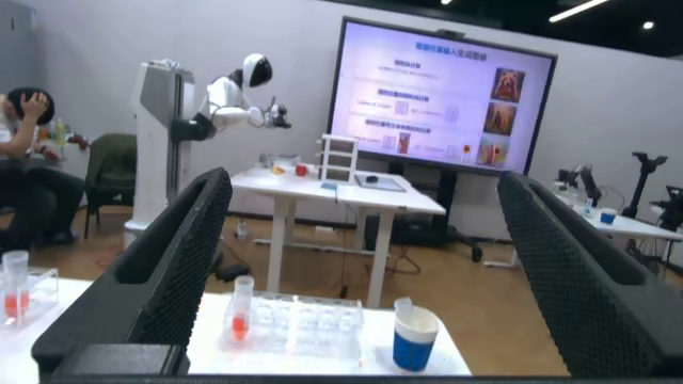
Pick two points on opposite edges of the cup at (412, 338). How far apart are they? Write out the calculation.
Actual size ~ 6.6 cm
Opposite edges: (394, 337), (434, 340)
Size in the image = sqrt((434 - 394)**2 + (340 - 337)**2) = 40 px
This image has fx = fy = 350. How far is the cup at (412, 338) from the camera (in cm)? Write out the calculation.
Distance = focal length * actual size / size in the image = 350 * 6.6 / 40 = 57.8 cm
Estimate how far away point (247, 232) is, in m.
3.052
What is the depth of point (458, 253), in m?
3.381
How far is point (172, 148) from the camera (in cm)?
217.2
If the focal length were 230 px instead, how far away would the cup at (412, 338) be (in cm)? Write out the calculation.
Distance = focal length * actual size / size in the image = 230 * 6.6 / 40 = 38.0 cm
